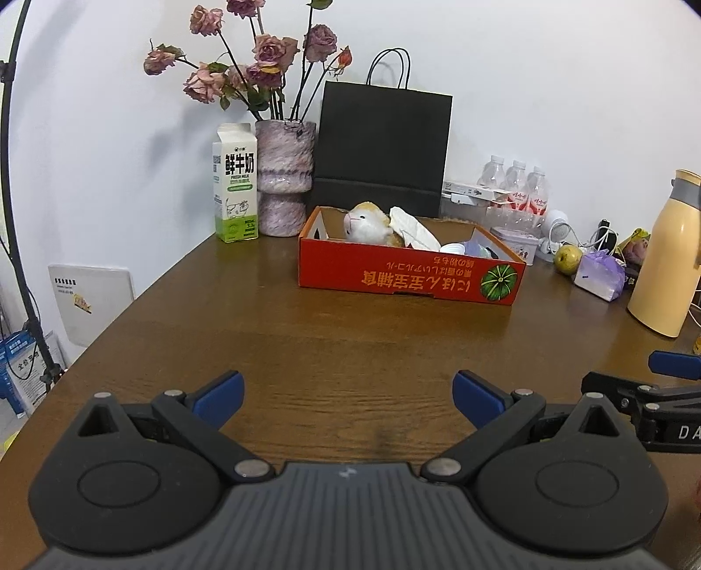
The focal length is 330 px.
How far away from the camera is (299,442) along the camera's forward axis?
0.222 metres

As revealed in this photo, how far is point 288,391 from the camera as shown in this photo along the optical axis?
0.270m

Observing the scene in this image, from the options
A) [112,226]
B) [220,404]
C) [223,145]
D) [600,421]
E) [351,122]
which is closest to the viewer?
[600,421]

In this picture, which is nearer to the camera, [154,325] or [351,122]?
[154,325]

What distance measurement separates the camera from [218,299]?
1.329 ft

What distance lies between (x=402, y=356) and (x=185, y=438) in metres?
0.280

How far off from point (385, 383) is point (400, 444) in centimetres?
7.1

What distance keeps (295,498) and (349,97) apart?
2.123ft

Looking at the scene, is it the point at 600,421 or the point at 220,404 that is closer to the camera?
the point at 600,421

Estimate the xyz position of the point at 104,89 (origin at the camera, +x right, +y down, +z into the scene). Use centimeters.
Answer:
(-67.9, -56.5, 58.1)

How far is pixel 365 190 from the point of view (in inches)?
24.47

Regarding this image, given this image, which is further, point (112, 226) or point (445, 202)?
point (112, 226)

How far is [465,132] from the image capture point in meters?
0.665

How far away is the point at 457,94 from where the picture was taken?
24.56 inches

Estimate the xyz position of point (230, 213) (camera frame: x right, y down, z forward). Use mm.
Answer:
(-227, -152, 587)

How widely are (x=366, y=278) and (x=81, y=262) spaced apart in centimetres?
97.4

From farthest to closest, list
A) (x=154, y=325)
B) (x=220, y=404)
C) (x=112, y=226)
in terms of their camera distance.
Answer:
1. (x=112, y=226)
2. (x=154, y=325)
3. (x=220, y=404)

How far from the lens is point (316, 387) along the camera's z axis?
27.9cm

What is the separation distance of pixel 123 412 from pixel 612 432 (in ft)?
0.463

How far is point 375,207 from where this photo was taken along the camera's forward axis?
48.3 cm

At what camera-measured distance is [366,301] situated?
17.08 inches

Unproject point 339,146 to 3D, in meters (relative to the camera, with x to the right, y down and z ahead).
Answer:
(-0.017, -0.282, 0.588)

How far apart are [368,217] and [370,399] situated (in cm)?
25.0
